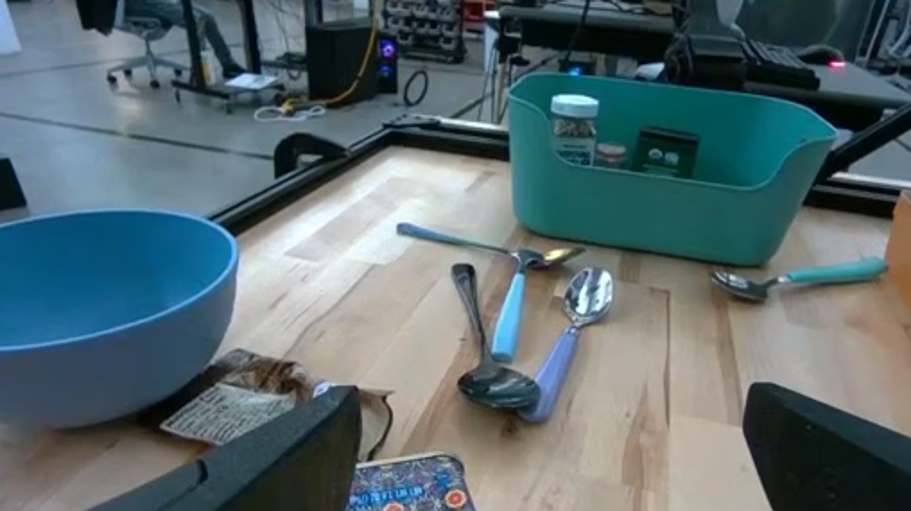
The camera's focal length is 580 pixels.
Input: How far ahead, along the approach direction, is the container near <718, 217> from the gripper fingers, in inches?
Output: 15.1
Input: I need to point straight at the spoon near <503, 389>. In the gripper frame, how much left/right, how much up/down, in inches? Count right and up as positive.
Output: [-0.4, -3.7]
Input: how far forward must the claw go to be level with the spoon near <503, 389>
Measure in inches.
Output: 7.3
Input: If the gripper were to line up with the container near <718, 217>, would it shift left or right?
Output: right
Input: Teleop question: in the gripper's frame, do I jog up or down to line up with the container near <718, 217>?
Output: down
